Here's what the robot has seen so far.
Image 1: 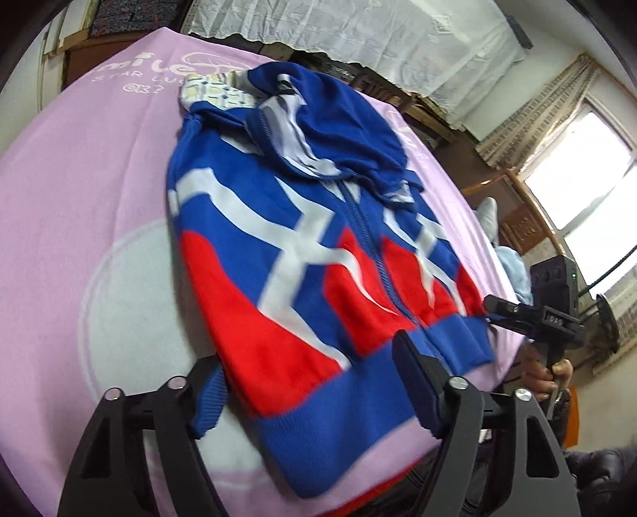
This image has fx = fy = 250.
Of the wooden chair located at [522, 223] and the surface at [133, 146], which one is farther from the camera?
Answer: the wooden chair located at [522, 223]
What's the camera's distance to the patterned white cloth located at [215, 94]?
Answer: 22.0 centimetres
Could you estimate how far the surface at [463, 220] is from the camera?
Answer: 46.6 centimetres
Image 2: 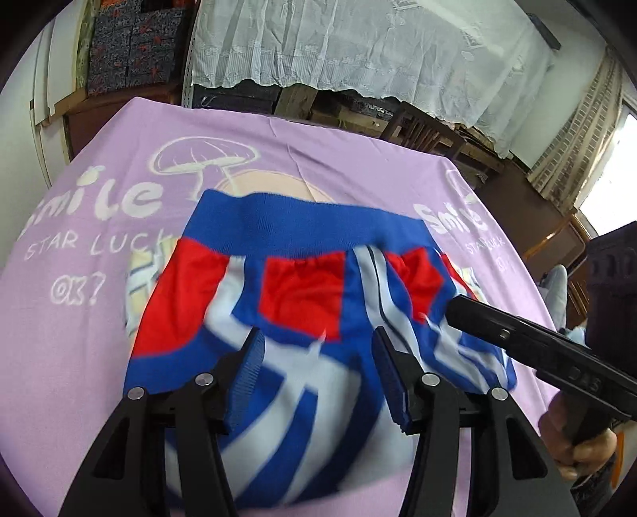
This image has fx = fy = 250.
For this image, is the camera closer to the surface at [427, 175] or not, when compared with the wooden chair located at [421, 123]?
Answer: yep
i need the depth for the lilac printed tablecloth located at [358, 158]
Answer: 42.3 centimetres
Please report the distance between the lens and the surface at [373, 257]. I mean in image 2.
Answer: 17.1 centimetres
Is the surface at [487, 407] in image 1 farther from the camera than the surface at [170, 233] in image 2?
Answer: nope
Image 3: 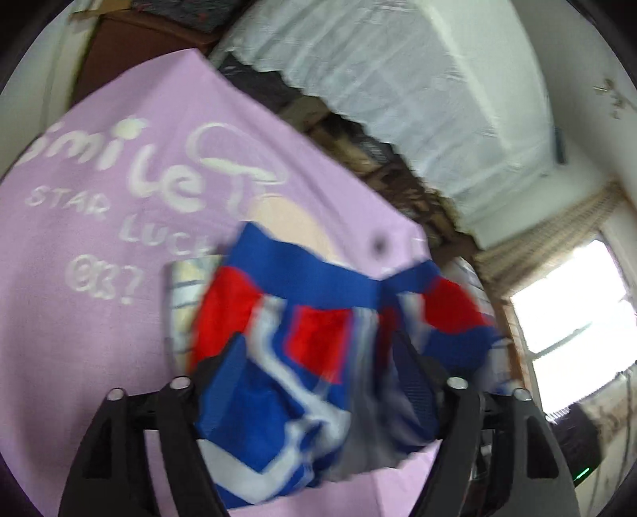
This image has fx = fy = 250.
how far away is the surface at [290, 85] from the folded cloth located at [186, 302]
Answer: 108.2 centimetres
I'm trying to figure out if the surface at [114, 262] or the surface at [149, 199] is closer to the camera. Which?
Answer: the surface at [114, 262]
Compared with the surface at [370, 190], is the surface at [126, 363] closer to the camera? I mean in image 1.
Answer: yep
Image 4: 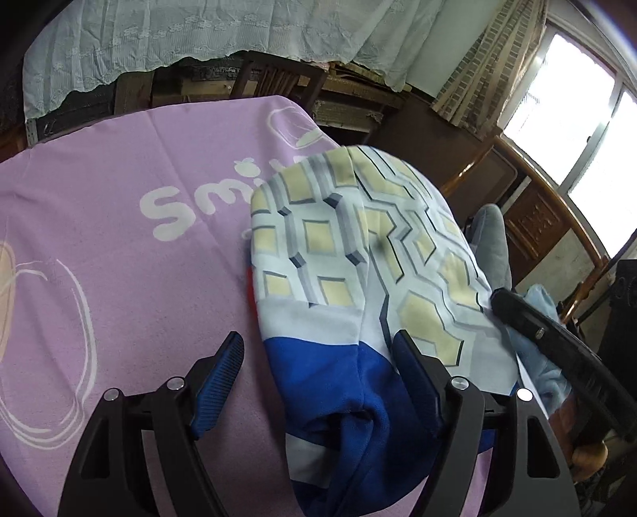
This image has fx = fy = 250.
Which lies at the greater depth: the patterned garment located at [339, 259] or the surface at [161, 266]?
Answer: the surface at [161, 266]
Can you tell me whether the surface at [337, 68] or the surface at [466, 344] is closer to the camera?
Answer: the surface at [466, 344]
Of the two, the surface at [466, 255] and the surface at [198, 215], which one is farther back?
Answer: the surface at [198, 215]
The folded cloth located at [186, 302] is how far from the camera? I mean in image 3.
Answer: 15.6 centimetres
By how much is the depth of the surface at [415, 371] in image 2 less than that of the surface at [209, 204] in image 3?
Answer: 13.9 centimetres
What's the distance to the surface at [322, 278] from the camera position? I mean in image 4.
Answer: 10.8 centimetres
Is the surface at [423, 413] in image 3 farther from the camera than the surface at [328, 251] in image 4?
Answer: nope
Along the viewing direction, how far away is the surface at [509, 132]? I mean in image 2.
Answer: 98.9 centimetres
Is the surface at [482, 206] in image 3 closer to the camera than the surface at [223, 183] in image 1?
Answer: nope
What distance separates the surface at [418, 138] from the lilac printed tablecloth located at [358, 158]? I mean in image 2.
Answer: 65.2 centimetres
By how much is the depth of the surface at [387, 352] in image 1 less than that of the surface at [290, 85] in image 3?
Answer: 70.4 centimetres
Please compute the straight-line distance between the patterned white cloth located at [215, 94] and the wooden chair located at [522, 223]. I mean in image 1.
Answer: 113.6 centimetres
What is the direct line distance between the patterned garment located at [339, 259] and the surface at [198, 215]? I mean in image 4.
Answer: 12.9 centimetres
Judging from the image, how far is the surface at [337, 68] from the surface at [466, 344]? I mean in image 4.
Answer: 120.3 centimetres
